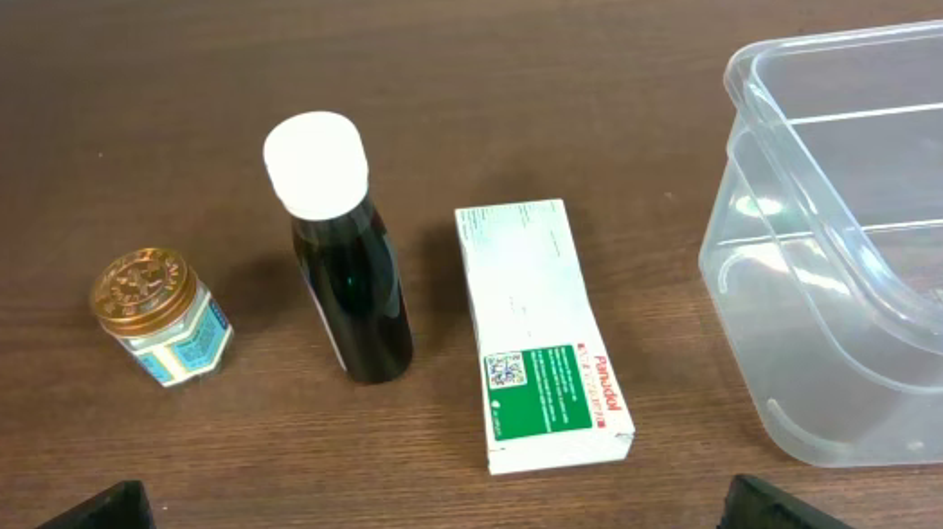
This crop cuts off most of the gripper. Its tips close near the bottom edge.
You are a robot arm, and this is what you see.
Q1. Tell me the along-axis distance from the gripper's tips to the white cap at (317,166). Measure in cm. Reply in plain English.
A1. The axial distance from the jaws to the white cap at (317,166) is 10.3 cm.

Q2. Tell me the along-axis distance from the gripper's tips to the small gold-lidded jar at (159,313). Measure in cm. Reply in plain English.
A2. The axial distance from the jaws to the small gold-lidded jar at (159,313) is 13.0 cm.

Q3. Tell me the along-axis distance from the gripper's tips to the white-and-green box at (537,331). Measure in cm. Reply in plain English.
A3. The axial distance from the jaws to the white-and-green box at (537,331) is 12.6 cm.

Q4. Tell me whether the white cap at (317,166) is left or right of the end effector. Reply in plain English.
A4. To line up with the white cap at (317,166), the gripper must shift left.

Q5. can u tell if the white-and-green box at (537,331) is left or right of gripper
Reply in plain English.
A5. With respect to the fingers, the white-and-green box at (537,331) is located on the right.

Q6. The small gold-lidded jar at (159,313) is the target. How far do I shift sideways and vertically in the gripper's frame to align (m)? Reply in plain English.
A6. Aligning the claw with the small gold-lidded jar at (159,313) in the end effector's frame takes 0.109 m to the left and 0.031 m down.

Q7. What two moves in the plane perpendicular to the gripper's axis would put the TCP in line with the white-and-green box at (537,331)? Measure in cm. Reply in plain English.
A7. The sideways and vertical offset from the gripper's axis to the white-and-green box at (537,331) is 3.6 cm to the right and 3.6 cm down.

